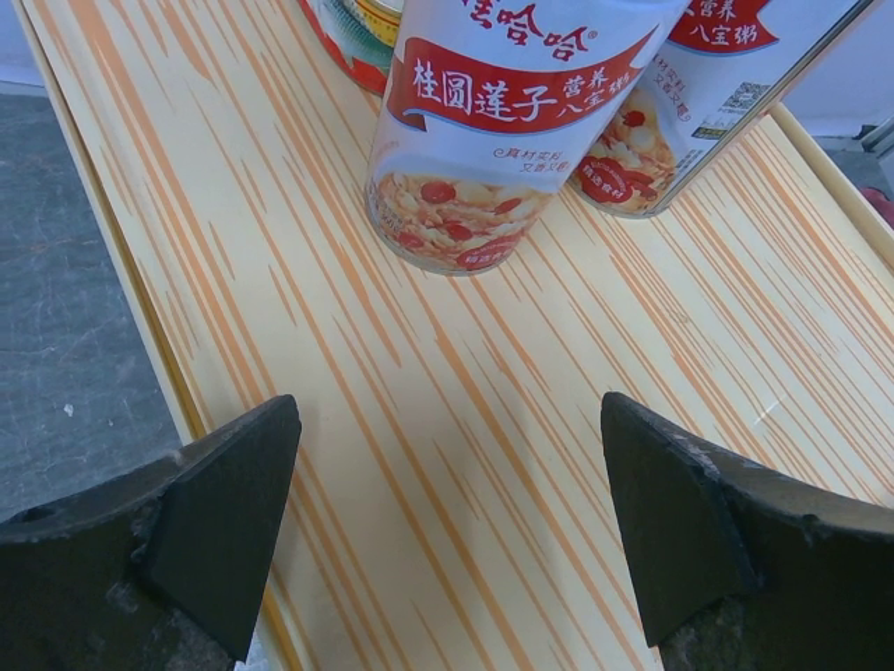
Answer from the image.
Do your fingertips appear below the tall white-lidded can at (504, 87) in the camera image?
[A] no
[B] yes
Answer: B
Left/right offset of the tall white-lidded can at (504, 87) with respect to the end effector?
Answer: 0.014 meters to the right
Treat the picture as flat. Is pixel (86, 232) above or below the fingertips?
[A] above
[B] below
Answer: A
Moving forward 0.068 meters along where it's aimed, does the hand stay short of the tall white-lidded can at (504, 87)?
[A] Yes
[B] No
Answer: B
